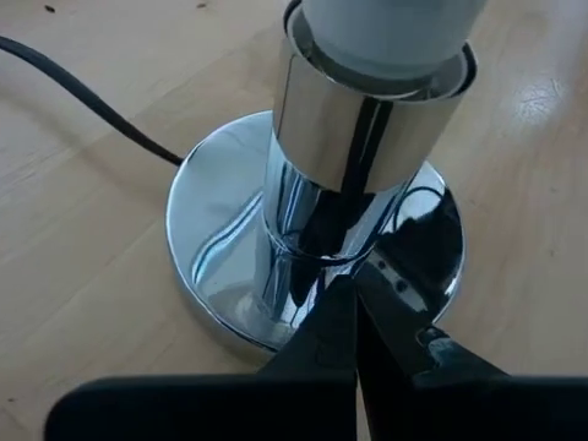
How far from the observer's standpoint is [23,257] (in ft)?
0.449

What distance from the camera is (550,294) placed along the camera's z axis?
5.86 inches

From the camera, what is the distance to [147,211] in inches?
6.08

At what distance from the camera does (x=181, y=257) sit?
13.6 cm

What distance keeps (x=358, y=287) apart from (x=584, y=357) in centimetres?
10.6

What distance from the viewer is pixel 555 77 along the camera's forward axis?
0.777 ft

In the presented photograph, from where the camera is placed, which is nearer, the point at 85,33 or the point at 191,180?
the point at 191,180

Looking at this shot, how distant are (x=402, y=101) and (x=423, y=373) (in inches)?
1.76

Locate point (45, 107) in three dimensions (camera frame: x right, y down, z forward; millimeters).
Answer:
(-109, -50, 181)

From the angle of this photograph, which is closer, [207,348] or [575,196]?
[207,348]

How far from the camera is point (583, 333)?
0.141m

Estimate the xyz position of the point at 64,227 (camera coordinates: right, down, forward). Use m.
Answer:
(-0.082, 0.002, 0.146)

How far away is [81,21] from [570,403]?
266 millimetres

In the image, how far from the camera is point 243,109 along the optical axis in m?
0.197

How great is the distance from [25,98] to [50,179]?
2.06 inches

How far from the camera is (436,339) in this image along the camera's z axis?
6.7 cm

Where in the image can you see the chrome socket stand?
(315, 245)
